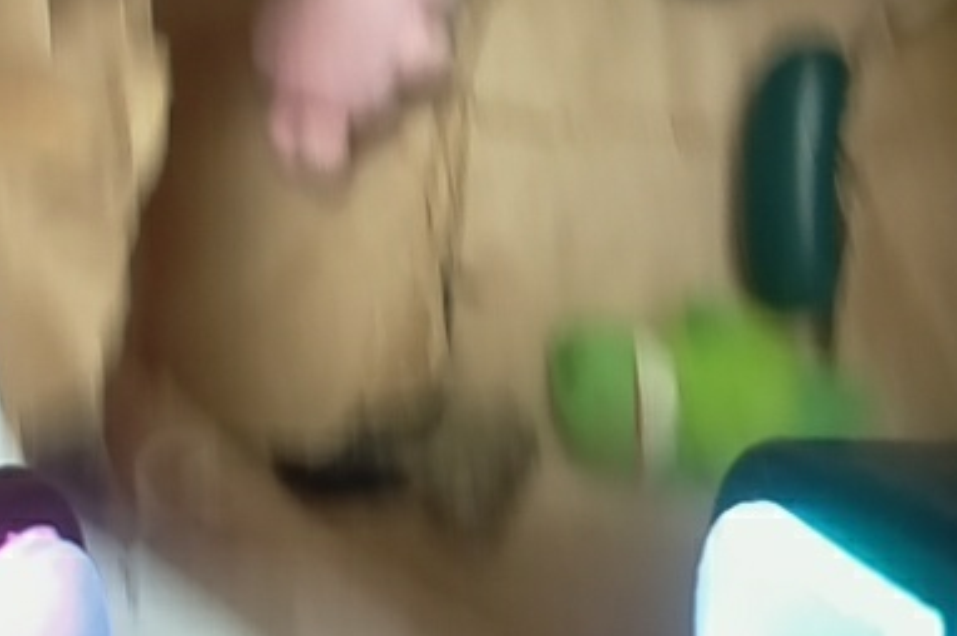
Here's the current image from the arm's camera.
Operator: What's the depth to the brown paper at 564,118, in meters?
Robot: 0.23
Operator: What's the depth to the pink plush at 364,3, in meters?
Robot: 0.20
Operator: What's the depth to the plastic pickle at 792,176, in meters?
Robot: 0.21
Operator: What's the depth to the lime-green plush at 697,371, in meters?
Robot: 0.20
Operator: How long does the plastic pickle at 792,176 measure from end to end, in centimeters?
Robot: 7
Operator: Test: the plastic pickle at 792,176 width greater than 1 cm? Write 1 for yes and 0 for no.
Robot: 1
